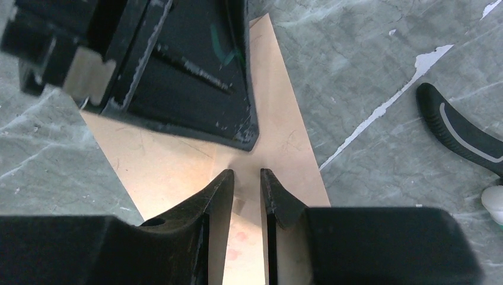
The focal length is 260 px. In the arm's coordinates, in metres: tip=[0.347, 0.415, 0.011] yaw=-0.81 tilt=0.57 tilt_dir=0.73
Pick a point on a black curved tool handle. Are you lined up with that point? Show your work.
Black curved tool handle: pixel (474, 145)
Spot straight below the gripper: (246, 170)
Error right in the image ≈ 0.129 m
Error up in the image ≈ 0.017 m
Image right, in the arm's axes = (cos(yaw), sin(yaw)) = (cos(-0.81), sin(-0.81)) = (0.689, -0.724)
Image up, in the arm's axes = (-sin(yaw), cos(yaw)) = (0.724, 0.689)
Move = error right × image right + error up × image up = 0.129 × (0.689, -0.724) + 0.017 × (0.724, 0.689) = (0.101, -0.082) m
Goal = tip + move = (0.347, 0.415) + (0.101, -0.082) = (0.448, 0.333) m
Distance to move = √(0.101² + (-0.082)²) = 0.130 m
Lined up (within 0.02 m)? 0.130 ≥ 0.02, so no
